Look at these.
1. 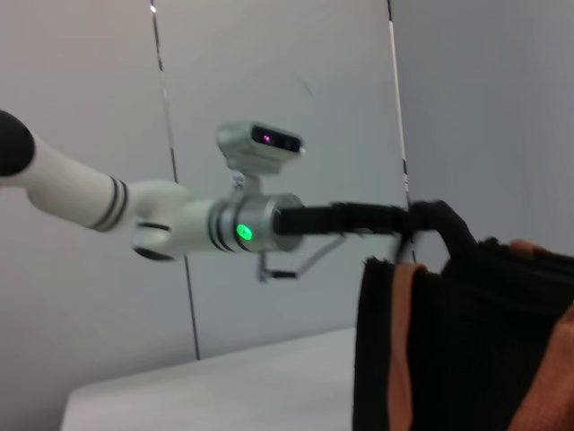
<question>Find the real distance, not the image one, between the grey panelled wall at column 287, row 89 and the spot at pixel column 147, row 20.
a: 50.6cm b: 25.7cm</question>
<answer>b</answer>
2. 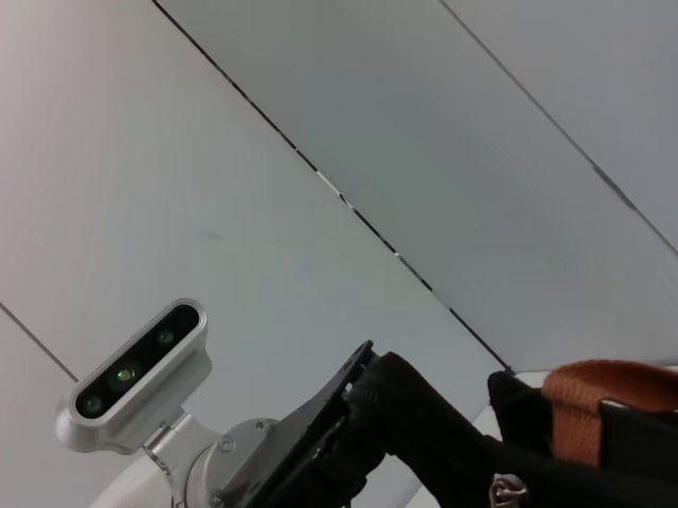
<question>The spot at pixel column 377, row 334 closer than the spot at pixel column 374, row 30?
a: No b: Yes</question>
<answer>a</answer>
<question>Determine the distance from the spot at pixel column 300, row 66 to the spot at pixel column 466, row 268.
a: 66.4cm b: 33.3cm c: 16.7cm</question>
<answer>b</answer>
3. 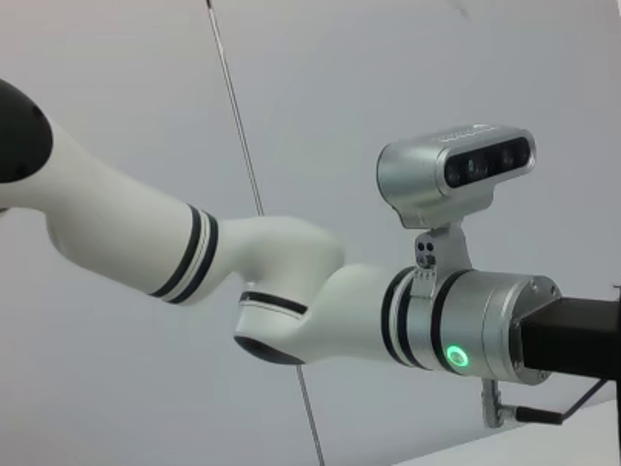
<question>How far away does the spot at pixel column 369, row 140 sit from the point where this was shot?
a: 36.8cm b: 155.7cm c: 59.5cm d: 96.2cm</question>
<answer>d</answer>
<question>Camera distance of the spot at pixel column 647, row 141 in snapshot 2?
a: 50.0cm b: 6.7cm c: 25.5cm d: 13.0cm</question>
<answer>a</answer>
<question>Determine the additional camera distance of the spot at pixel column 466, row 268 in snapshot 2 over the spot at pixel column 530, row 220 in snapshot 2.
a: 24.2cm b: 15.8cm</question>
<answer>b</answer>
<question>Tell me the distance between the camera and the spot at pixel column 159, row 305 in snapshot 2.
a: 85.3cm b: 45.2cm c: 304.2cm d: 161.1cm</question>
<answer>a</answer>
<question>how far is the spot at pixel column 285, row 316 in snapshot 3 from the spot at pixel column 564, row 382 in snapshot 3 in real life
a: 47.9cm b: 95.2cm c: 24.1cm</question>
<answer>a</answer>
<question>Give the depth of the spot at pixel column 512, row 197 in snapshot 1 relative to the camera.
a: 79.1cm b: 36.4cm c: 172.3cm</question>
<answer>a</answer>
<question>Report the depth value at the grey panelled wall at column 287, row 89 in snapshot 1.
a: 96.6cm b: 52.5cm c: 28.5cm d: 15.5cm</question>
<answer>a</answer>
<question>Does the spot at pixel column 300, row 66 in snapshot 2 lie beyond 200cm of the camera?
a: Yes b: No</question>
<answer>b</answer>
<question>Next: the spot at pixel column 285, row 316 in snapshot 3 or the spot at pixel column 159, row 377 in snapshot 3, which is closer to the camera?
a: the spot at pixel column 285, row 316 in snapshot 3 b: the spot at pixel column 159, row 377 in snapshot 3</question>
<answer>a</answer>
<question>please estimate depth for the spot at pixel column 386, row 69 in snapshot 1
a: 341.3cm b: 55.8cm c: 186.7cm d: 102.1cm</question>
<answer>d</answer>
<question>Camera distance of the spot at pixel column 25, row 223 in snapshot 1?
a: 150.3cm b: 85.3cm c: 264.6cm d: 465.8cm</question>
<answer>b</answer>
